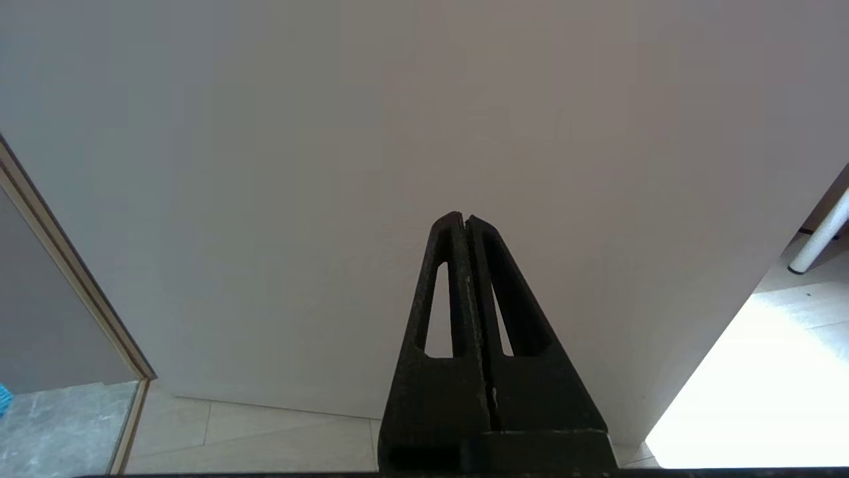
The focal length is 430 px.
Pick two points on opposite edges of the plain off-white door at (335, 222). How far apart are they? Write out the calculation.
Real span ≈ 92.1 cm
Opposite edges: (61, 222), (800, 222)
Apparent span = 800 - 61 = 739 px
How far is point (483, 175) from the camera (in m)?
0.485
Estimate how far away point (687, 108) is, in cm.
41.1
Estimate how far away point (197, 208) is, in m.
0.555
